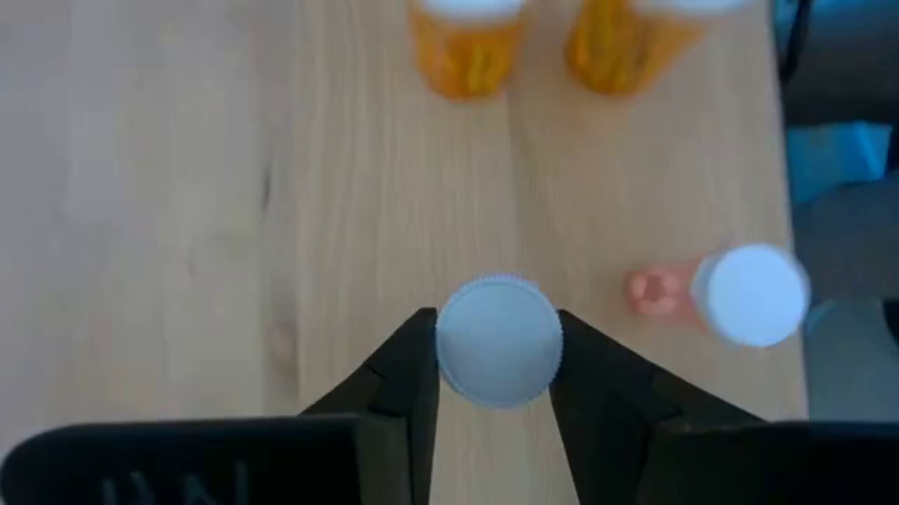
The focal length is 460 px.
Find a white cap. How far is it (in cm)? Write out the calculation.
Position in the image: (497, 320)
Edges: (496, 275), (502, 407)
Size in the image = √((502 - 496)² + (407 - 275)²) = 132 px
True size ≈ 2.7 cm
Distance from the camera = focal length · true size / size in the image = 460 · 2.7 / 132 = 9.4 cm
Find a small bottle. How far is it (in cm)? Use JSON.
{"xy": [467, 30], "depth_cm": 12.8}
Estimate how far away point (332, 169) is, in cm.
17.9
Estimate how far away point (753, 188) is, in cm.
18.2
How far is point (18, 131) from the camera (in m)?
0.22
